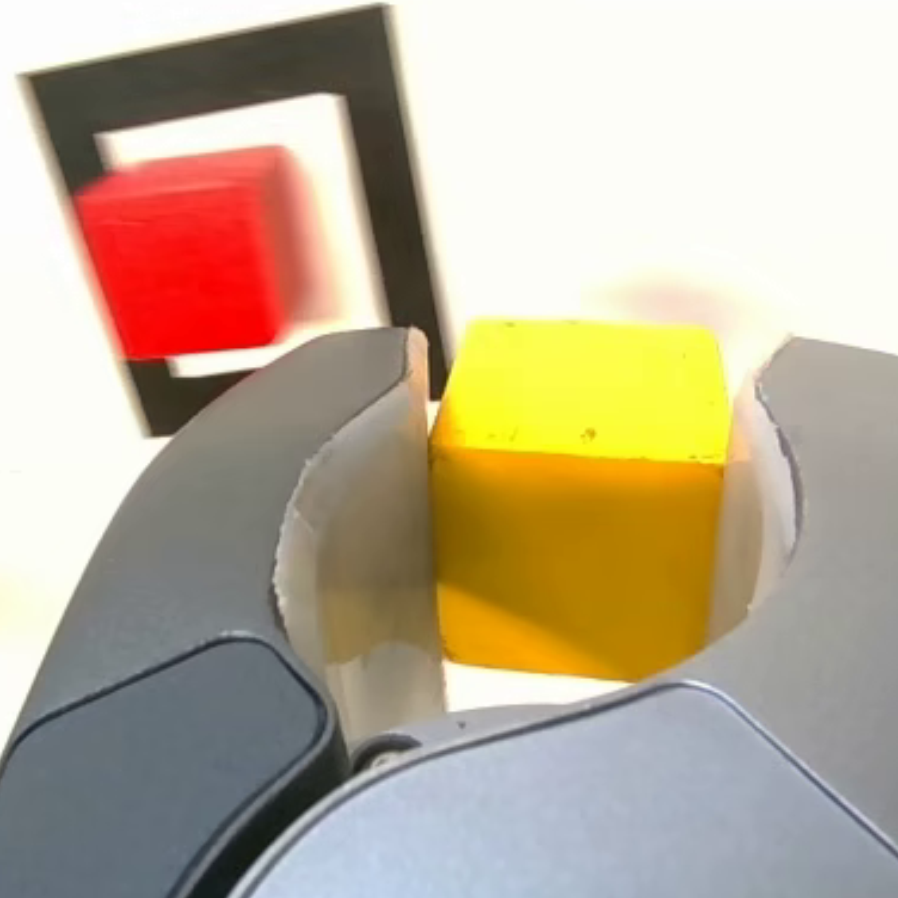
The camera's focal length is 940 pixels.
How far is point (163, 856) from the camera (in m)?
0.060
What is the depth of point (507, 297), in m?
0.255
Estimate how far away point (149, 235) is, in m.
0.212
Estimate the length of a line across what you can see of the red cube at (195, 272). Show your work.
Real span ≈ 4.8 cm
Edges: (182, 159), (205, 351)
Span in the image = √((205 − 182)² + (351 − 159)²) = 193 px
